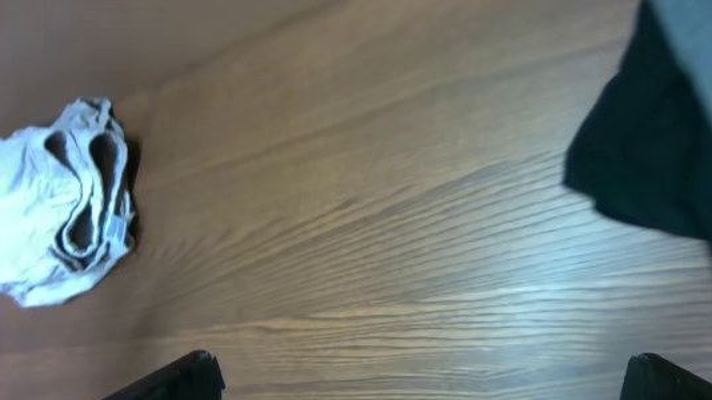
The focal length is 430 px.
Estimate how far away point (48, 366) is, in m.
0.67
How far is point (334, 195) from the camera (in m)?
0.50
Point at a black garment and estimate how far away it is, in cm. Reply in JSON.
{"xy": [652, 166], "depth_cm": 35.2}
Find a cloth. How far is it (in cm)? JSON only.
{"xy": [66, 203], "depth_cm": 62.9}
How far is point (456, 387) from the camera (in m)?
0.41
